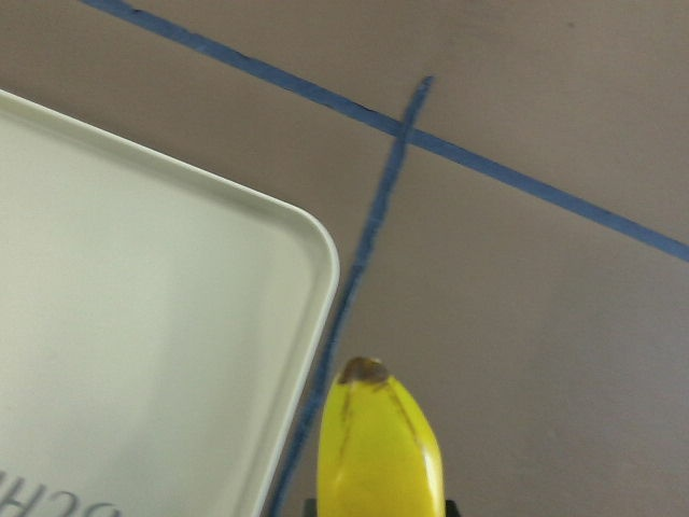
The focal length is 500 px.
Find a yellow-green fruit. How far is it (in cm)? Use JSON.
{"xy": [379, 452], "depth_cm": 12.2}
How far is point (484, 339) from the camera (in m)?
0.300
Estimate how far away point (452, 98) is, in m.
0.308
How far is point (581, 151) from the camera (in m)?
0.318
